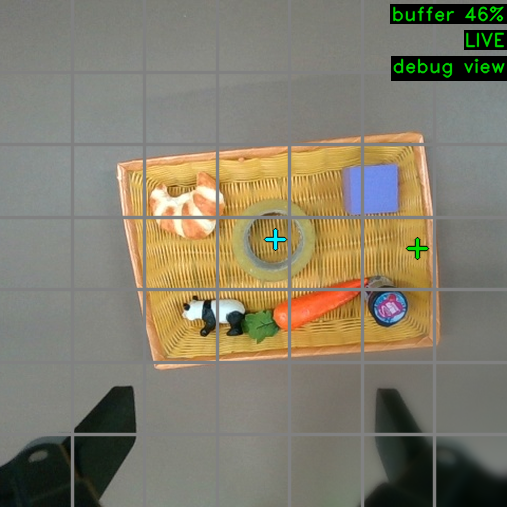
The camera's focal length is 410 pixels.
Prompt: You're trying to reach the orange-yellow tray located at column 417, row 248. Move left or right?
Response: right

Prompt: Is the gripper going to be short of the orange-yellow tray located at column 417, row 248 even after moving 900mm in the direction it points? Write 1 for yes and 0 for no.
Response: 0

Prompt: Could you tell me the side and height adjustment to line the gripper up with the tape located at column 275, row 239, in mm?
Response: 1 right, 51 up

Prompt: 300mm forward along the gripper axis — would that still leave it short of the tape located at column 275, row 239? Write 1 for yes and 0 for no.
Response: 1

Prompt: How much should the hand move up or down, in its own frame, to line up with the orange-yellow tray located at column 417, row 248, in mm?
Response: 41 up

